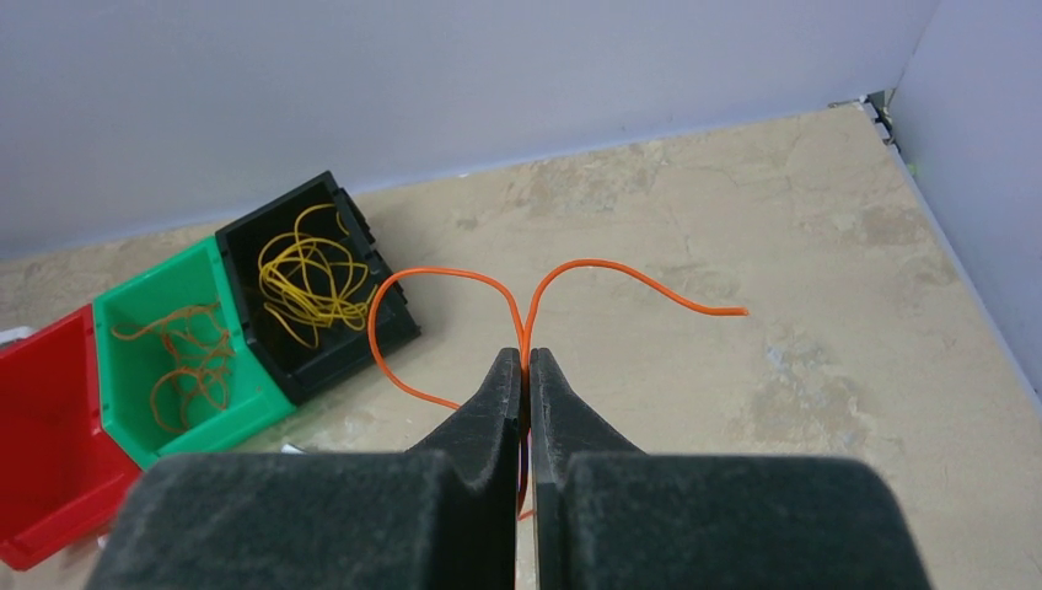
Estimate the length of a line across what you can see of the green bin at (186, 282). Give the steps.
True span ≈ 12.1 cm
Edges: (100, 399), (241, 332)
Span in the image = √((241 - 100)² + (399 - 332)²) = 156 px
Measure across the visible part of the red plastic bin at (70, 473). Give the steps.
True span ≈ 19.3 cm
Edges: (70, 315), (70, 543)
Span in the image = 543 - 315 = 228 px
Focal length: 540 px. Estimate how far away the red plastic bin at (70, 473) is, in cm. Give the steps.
Depth = focal length · true span / span in the image = 540 · 19.3 / 228 = 45.7 cm
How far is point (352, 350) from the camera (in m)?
0.45
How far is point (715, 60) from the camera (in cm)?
48.9
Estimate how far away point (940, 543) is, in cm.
33.3
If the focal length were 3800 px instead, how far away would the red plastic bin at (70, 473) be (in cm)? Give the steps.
Depth = focal length · true span / span in the image = 3800 · 19.3 / 228 = 321.7 cm
